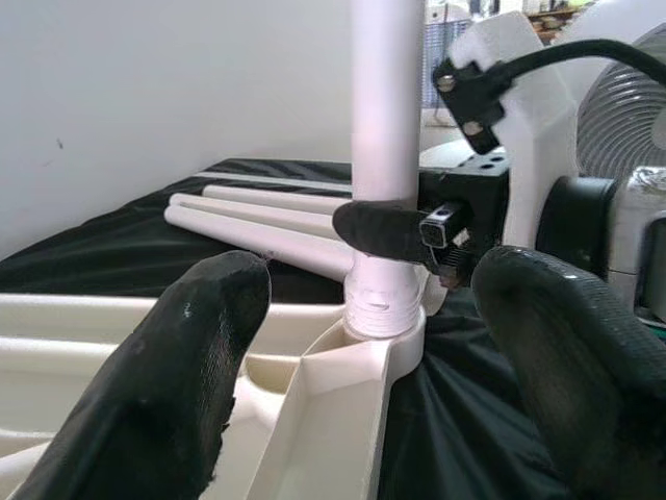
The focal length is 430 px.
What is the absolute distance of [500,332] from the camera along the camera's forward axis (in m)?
0.089

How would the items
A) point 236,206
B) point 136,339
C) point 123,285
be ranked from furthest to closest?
point 236,206, point 123,285, point 136,339

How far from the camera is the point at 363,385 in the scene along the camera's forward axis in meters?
0.244

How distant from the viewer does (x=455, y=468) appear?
0.214m

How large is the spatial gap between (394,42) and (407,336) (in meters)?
0.168

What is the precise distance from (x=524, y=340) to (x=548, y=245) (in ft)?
0.338

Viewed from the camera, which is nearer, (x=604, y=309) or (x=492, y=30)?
(x=604, y=309)

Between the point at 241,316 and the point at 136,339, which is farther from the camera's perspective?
the point at 241,316

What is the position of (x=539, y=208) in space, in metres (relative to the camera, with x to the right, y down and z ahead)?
(0.082, -0.016, 0.170)

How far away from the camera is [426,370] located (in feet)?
0.903

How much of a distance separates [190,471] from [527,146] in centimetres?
15.8

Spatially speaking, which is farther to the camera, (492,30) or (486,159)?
(486,159)

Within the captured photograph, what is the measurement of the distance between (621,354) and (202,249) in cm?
43.6

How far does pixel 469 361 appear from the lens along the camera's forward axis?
10.94 inches

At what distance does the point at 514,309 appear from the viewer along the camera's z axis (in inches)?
3.25

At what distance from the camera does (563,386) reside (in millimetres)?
68

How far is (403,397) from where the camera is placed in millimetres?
258

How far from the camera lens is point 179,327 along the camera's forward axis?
0.210ft

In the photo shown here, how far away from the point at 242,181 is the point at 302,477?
0.526 metres

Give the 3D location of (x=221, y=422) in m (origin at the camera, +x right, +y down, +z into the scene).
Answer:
(-0.020, 0.030, 0.072)

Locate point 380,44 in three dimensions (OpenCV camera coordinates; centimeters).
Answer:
(2.1, -9.6, 19.8)

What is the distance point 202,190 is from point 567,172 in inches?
21.84

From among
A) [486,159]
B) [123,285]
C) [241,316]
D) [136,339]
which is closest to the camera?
[136,339]
